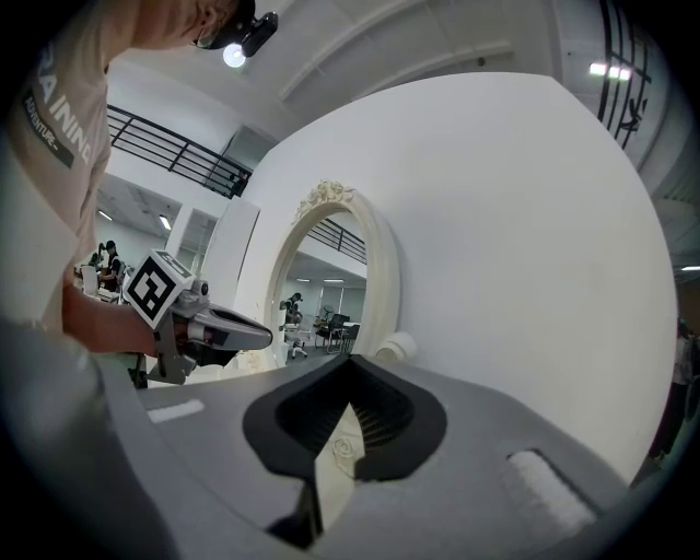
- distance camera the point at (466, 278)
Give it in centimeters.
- ~23.8 centimeters.
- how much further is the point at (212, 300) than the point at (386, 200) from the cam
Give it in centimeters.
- ~65.2 centimeters.
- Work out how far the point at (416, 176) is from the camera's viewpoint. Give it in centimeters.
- ~33.1 centimeters.
